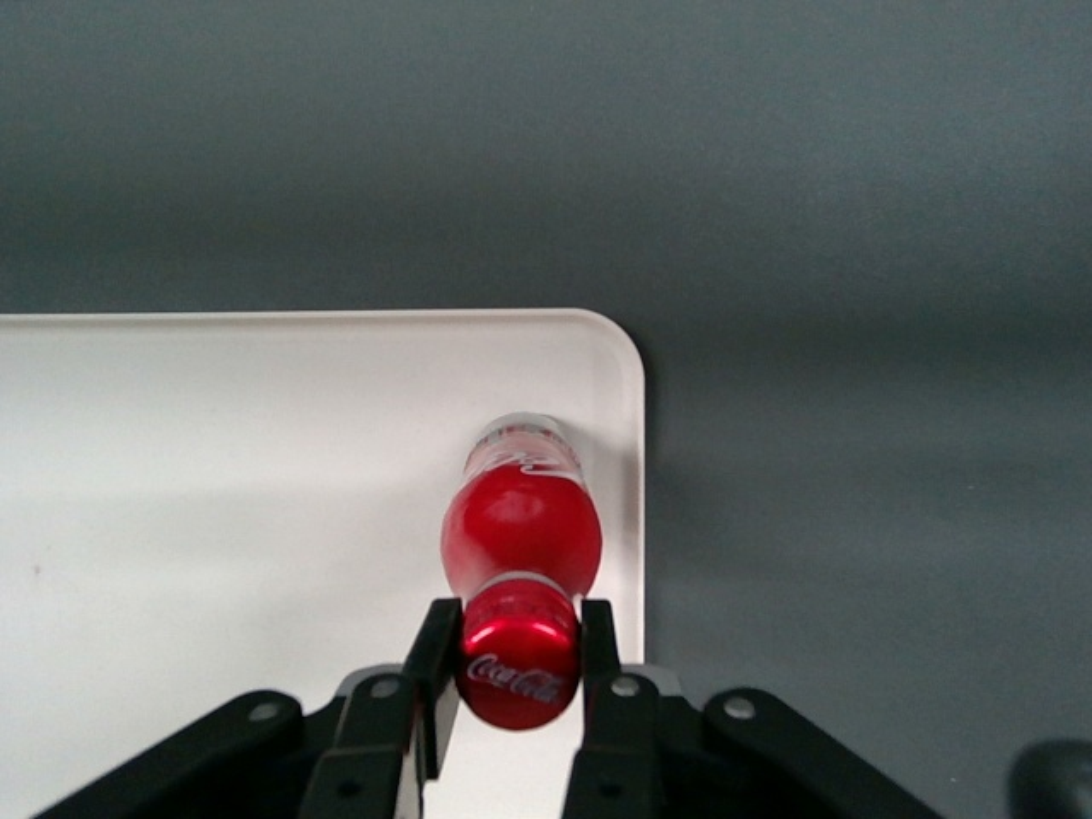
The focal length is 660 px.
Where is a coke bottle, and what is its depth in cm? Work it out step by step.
Location: (521, 538)
Endpoints: (449, 580), (600, 560)
Apparent span = √((600 − 449)² + (580 − 560)²) = 152 px
True span ≈ 4.3 cm
Depth = focal length × true span ÷ apparent span = 660 × 4.3 ÷ 152 = 18.7 cm
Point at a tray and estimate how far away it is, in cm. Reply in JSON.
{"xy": [229, 485], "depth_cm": 32.9}
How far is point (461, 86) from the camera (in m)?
0.326
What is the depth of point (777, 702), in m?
0.101
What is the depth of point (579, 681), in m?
0.130
